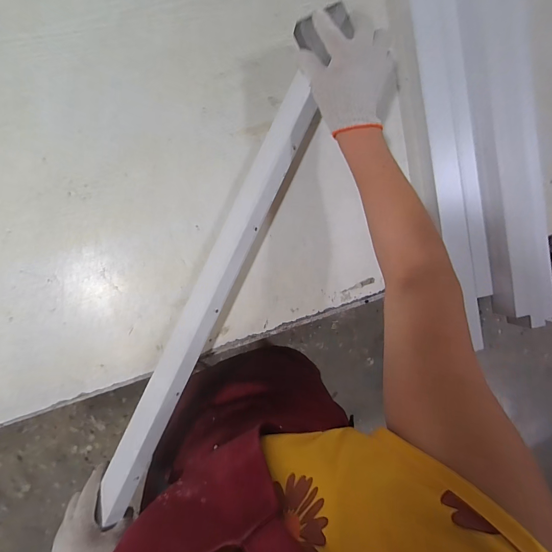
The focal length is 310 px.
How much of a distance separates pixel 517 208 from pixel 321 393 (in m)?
0.47

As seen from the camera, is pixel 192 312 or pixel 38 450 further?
pixel 38 450

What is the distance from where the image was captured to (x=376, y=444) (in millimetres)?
213

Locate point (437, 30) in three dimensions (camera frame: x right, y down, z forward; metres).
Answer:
(0.251, -0.380, 0.474)

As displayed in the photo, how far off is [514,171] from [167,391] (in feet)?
1.99

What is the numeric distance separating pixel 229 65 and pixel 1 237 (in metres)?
0.40

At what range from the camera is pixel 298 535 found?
202 millimetres

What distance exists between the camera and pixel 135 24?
43.1 centimetres

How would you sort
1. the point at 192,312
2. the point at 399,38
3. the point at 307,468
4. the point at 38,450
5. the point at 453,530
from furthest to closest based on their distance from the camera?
the point at 38,450 > the point at 399,38 > the point at 192,312 > the point at 307,468 > the point at 453,530

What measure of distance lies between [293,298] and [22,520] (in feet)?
5.67

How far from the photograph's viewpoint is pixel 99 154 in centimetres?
43.4

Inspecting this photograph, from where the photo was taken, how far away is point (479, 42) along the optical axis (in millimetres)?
460

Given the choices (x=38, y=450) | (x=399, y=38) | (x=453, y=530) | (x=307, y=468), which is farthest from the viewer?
(x=38, y=450)

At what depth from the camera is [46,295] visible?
43.4 cm

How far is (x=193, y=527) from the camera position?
0.763ft

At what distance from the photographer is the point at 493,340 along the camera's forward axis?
5.130 ft

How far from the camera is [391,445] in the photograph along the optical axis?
7.96 inches

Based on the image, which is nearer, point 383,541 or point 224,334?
point 383,541

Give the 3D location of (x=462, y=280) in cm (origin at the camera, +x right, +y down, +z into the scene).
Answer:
(30.9, 0.7, 50.7)

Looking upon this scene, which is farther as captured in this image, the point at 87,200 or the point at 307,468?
the point at 87,200

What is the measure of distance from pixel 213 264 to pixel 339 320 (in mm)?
1039

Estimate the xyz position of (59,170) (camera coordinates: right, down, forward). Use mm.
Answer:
(-302, -147, 428)

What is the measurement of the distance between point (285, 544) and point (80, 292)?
0.41 m
